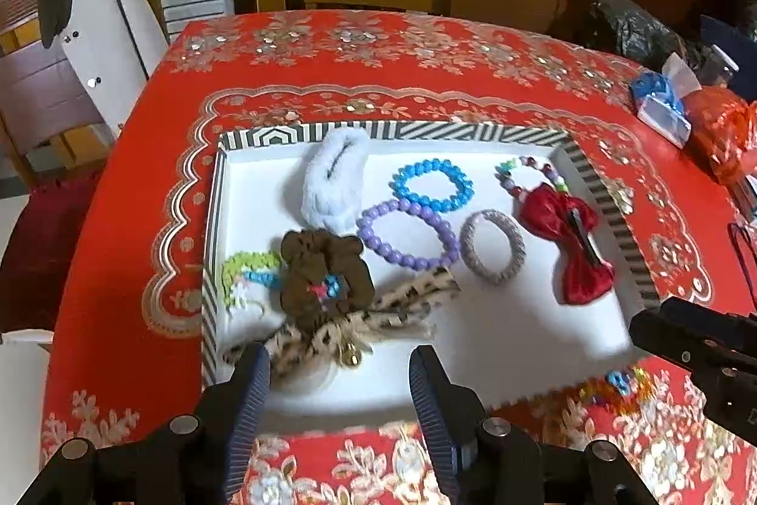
To move the white tray at x=507, y=341 farther from the middle of the picture, which way would it have to go, left or right?
(A) left
(B) right
B

Suppose the wrist-camera picture is spun 180 degrees. Of the leopard-print bow at x=398, y=314 or the red bow at x=545, y=211, which ends up closer to the image's bottom?
(A) the red bow
(B) the leopard-print bow
A

Suppose the camera faces due south. Is the red bow at x=545, y=211 on the west or east side of the pale fluffy scrunchie at x=333, y=178?
(A) east
(B) west
B

